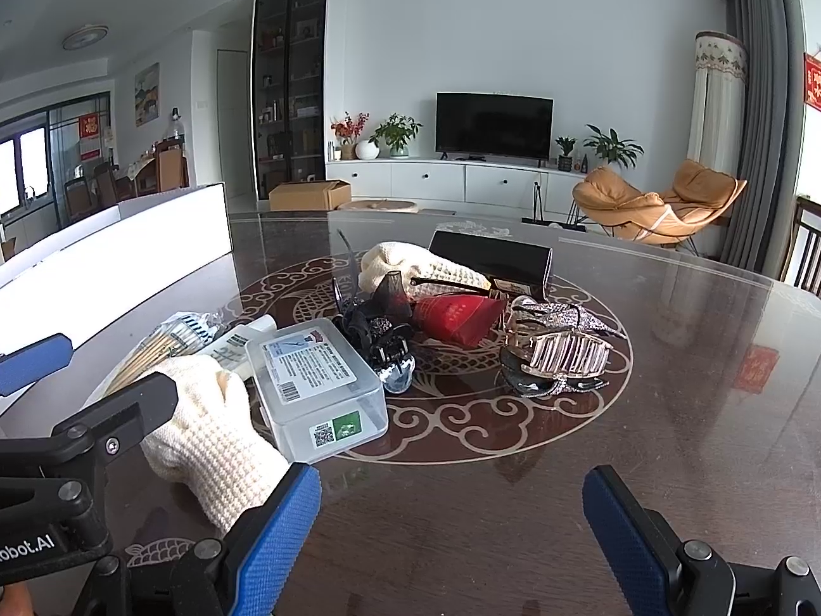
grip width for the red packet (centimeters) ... 5.0
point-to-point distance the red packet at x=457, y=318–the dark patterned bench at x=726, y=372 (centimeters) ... 23.2
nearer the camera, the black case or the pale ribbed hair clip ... pale ribbed hair clip
